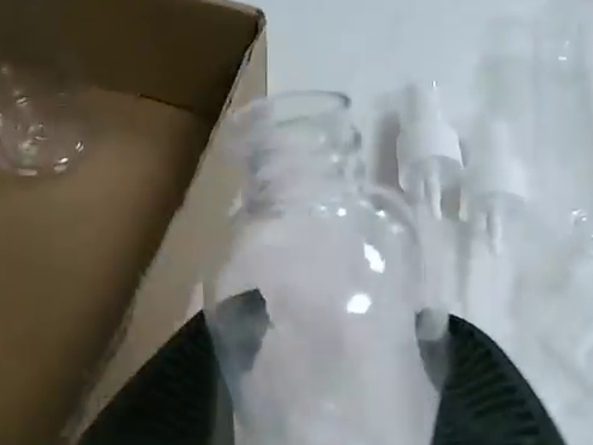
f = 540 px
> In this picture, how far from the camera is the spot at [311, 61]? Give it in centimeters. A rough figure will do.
Roughly 23 centimeters.
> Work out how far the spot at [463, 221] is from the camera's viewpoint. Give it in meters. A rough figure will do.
0.19 meters, roughly.
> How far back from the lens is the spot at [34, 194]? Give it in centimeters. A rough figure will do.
The depth is 20 centimeters.
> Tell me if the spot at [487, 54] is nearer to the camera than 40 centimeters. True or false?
true
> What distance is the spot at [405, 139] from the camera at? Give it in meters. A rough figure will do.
About 0.20 meters.
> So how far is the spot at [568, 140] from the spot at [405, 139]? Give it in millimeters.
Just about 72 millimeters.
